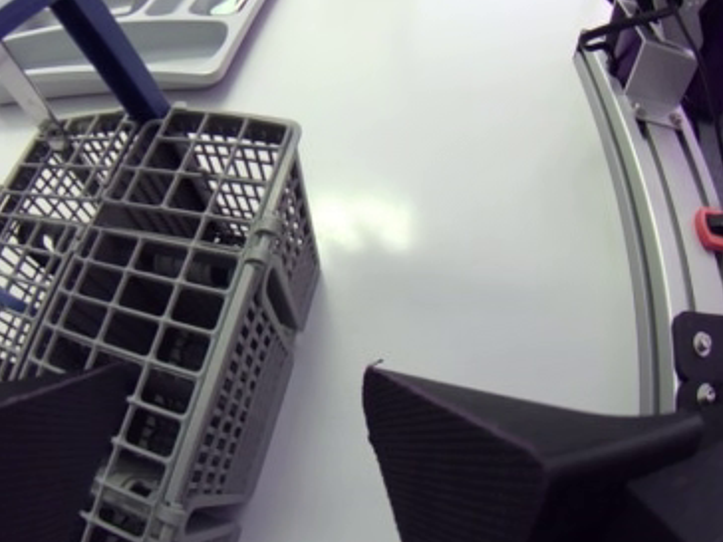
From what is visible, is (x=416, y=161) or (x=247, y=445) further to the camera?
(x=416, y=161)

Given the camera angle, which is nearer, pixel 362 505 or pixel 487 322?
pixel 362 505

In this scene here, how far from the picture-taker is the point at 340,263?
28.3 cm

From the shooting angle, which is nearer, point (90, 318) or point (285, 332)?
point (90, 318)

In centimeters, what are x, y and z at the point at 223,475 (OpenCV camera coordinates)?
(-5.4, 8.6, 16.8)

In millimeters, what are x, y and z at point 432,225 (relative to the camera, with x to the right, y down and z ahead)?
(47, -30, 295)

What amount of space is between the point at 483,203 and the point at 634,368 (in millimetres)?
152

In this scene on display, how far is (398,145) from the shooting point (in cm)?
32.7

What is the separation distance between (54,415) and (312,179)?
268 millimetres

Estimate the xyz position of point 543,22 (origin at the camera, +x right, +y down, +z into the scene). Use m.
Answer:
(0.211, -0.260, 0.408)

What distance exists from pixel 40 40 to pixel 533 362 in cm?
58.7

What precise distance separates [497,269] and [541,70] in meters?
0.220

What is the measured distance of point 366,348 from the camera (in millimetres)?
258

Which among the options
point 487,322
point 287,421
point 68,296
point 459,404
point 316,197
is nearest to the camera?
point 459,404

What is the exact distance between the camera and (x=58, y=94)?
0.371m

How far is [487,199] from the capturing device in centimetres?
30.3

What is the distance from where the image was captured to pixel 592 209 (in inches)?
11.80

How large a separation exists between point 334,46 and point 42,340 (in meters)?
0.360

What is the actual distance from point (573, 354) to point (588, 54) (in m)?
0.264

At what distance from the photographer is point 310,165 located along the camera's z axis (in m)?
0.320

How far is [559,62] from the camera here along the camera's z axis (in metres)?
0.375

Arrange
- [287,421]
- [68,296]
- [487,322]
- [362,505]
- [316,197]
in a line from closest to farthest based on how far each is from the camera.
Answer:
[68,296] → [362,505] → [287,421] → [487,322] → [316,197]

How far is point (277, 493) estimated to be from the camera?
0.220 m
